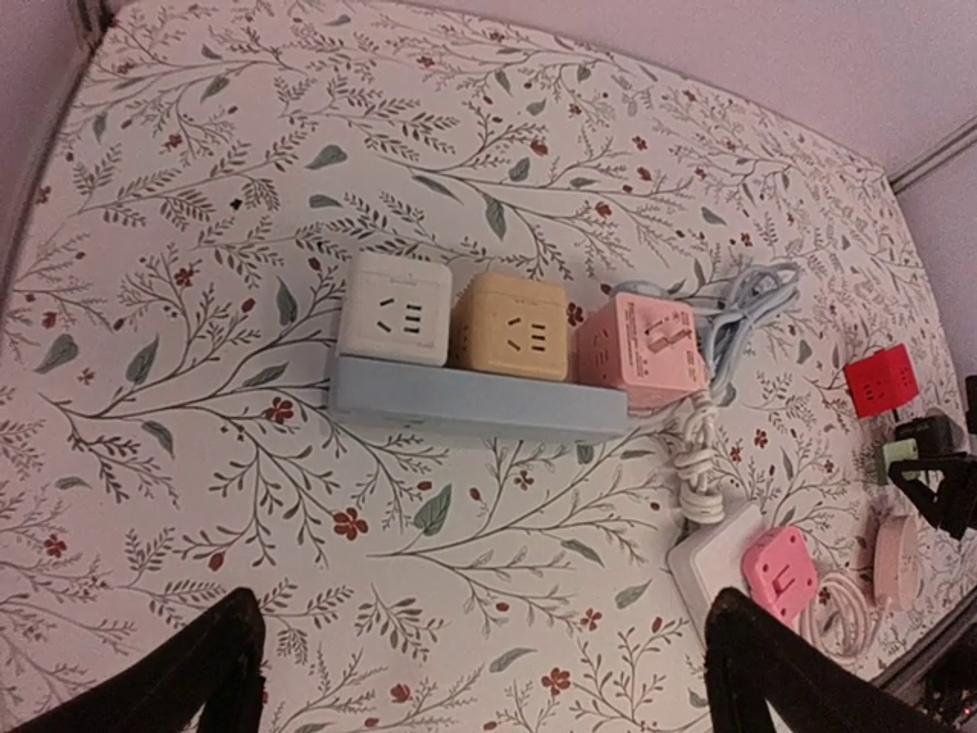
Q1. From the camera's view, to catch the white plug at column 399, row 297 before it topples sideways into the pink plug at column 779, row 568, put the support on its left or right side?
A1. right

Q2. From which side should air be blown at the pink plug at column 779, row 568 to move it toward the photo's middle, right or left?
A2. right

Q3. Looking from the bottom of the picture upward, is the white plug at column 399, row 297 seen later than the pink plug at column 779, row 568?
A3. yes

